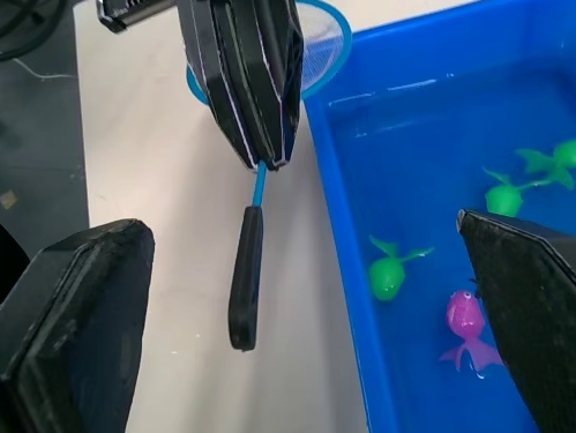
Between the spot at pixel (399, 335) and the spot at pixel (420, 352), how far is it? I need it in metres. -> Estimated: 0.013 m.
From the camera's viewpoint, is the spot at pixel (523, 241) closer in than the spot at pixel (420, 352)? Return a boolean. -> True
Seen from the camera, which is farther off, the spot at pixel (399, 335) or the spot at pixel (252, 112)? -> The spot at pixel (399, 335), it's more distant.
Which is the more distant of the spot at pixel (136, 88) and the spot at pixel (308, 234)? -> The spot at pixel (136, 88).
